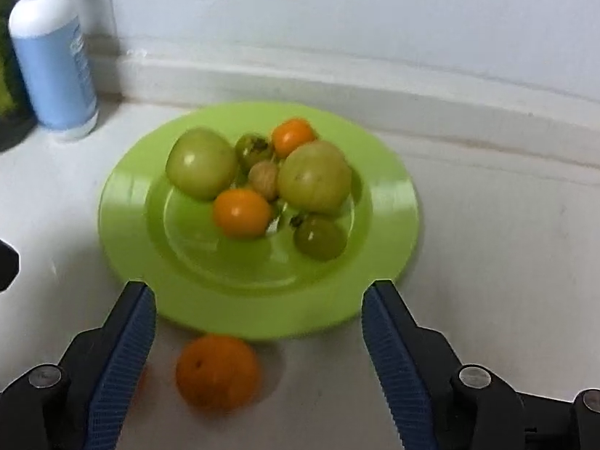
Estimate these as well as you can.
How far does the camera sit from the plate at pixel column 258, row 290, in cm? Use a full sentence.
From where the picture was taken, the plate at pixel column 258, row 290 is about 26.4 centimetres away.
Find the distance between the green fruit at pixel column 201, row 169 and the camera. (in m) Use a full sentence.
In this image, the depth of the green fruit at pixel column 201, row 169 is roughly 0.301 metres.
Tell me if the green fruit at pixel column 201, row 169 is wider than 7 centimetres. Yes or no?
No.
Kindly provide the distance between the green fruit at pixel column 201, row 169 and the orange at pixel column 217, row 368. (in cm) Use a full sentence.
Measured in 3D, the distance from the green fruit at pixel column 201, row 169 to the orange at pixel column 217, row 368 is 14.2 centimetres.
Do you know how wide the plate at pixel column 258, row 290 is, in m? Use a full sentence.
To fit around the plate at pixel column 258, row 290, the fingers should spread 0.217 metres.
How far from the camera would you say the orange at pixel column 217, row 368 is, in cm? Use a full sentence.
The z-distance from the camera to the orange at pixel column 217, row 368 is 19.7 centimetres.
